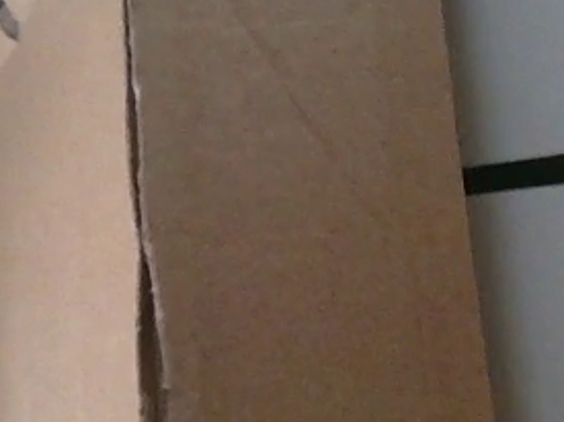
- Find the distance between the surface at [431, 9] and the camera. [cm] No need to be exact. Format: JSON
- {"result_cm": 12}
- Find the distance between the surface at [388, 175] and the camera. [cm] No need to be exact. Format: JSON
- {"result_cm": 11}
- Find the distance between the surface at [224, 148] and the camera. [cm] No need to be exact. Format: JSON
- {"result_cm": 10}
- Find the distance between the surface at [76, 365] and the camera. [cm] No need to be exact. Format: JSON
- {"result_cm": 23}
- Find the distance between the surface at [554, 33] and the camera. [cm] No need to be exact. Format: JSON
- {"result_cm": 11}
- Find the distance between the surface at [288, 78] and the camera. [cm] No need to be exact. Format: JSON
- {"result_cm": 11}
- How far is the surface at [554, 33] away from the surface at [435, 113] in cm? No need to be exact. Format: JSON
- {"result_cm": 2}
